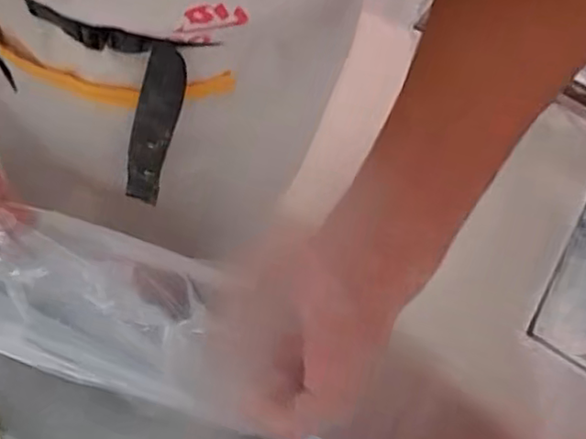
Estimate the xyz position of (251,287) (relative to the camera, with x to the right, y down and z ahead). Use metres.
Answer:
(-0.029, 0.042, 0.398)

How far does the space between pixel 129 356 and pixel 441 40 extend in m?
0.27

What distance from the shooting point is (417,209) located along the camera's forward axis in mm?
397

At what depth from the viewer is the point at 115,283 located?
1.216 feet

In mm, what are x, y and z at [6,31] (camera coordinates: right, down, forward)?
(-207, -137, 421)

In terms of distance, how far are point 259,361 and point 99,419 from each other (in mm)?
202

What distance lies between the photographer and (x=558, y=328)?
1.55 meters

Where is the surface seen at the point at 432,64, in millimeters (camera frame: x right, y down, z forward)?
(78, -93, 403)

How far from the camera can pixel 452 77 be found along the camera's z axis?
1.310 feet

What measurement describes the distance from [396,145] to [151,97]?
0.16 meters

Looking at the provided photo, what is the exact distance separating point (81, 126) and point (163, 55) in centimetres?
25.1

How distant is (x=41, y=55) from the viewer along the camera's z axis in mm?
426

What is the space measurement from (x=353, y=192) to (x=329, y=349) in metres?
0.10

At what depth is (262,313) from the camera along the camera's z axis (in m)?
0.40

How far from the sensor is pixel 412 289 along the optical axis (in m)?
0.39

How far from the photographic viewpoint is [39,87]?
571 mm

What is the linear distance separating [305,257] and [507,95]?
0.481 feet

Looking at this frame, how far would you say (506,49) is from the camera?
393mm
